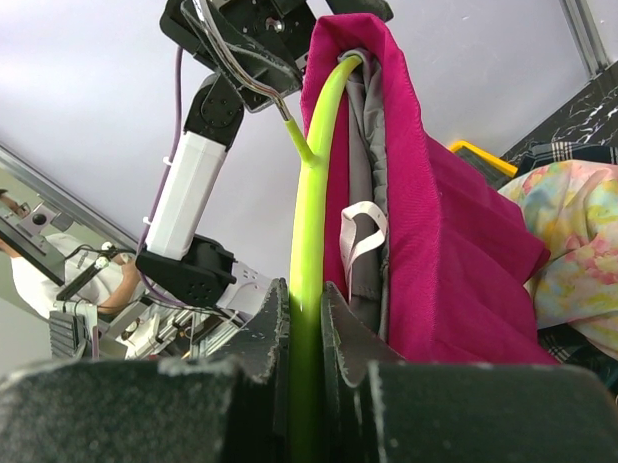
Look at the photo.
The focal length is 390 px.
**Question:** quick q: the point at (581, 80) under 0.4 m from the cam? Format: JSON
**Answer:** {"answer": false}

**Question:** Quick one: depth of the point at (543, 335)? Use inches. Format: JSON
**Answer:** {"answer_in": 17.0}

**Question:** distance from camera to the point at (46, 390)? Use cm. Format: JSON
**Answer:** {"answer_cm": 3.3}

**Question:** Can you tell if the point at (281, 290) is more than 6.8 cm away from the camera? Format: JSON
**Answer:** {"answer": true}

